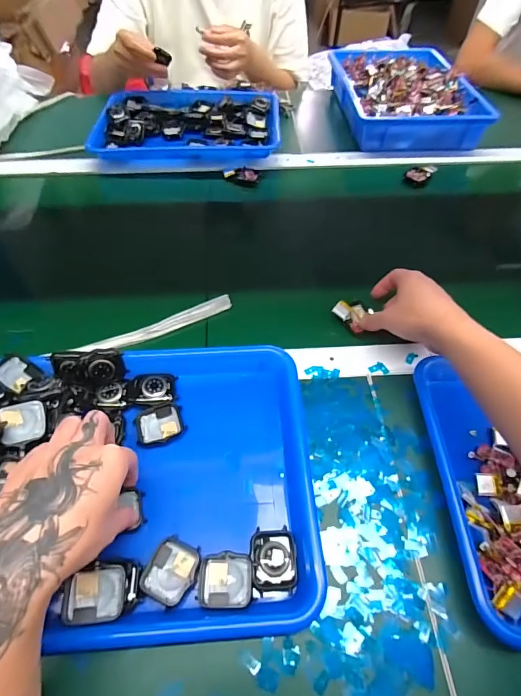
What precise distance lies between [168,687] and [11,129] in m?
0.862

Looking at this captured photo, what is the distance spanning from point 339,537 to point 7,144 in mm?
842

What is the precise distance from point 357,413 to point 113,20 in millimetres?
965

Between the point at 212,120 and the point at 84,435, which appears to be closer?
the point at 84,435

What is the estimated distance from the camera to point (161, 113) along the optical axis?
723mm

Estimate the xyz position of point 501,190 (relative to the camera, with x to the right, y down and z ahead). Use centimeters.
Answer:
(70.3, -45.8, 114.0)

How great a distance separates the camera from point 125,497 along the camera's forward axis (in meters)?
0.345

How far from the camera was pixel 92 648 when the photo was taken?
281mm

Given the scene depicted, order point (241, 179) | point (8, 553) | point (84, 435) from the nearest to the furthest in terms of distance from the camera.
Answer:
point (8, 553) < point (84, 435) < point (241, 179)

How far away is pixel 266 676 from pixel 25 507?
0.691 ft

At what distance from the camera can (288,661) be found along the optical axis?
289 mm

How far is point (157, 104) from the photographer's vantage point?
2.512ft

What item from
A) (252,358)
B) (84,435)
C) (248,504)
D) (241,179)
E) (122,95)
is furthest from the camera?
(122,95)

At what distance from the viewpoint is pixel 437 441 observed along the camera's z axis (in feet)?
1.194

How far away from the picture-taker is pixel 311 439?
1.271 ft

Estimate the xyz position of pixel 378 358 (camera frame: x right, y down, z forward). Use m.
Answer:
(0.135, 0.012, 0.447)

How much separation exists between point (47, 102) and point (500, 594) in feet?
3.413

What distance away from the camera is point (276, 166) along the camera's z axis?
685 millimetres

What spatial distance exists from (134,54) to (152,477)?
28.49 inches

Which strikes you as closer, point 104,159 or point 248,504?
point 248,504

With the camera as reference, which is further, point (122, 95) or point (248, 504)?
point (122, 95)

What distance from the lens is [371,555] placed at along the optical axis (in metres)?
0.331

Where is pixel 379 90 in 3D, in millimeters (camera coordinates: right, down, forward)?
(235, -509, 772)
